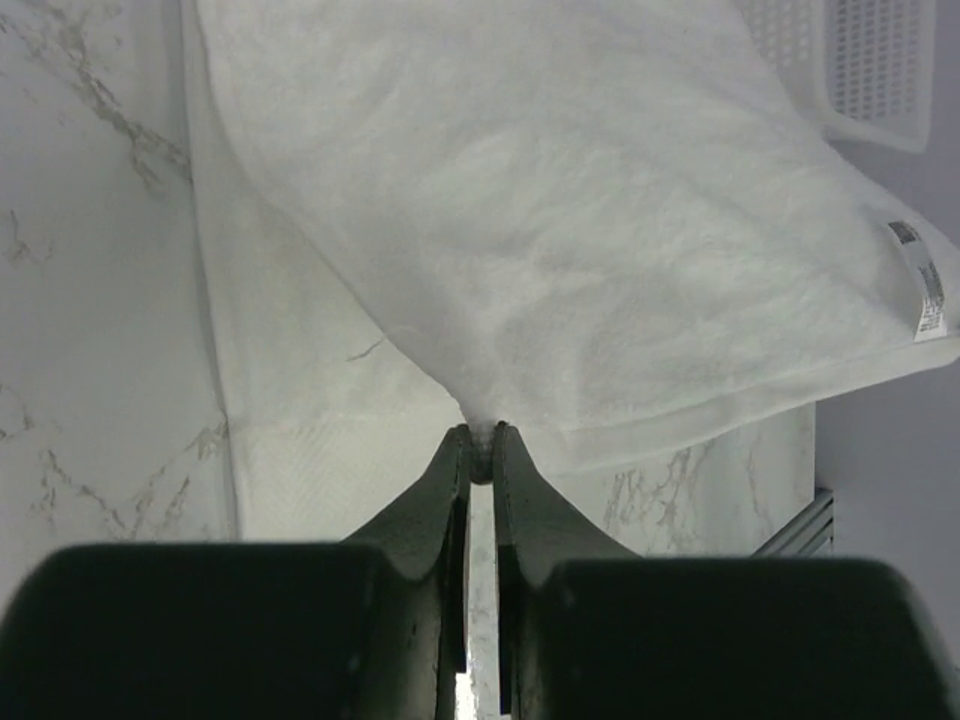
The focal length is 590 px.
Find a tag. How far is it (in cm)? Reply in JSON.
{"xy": [932, 329], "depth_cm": 33.0}
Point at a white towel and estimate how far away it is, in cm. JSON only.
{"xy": [581, 206], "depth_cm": 29.6}
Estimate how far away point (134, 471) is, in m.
0.248
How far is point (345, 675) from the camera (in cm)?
3.0
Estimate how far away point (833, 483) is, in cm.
84.3
